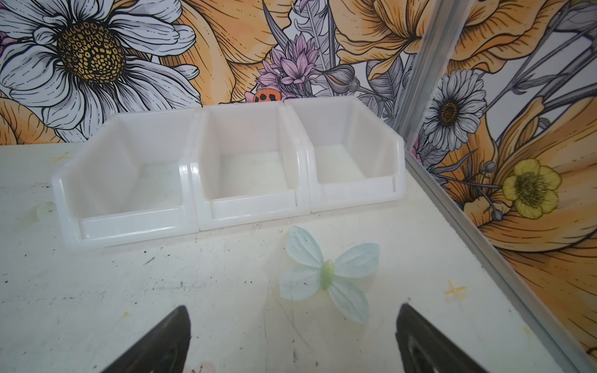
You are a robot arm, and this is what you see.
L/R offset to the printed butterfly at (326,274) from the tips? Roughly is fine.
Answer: 32mm to the right
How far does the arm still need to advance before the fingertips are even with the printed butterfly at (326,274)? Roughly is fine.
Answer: 95mm
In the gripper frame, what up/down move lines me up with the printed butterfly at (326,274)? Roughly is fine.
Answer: 77mm down
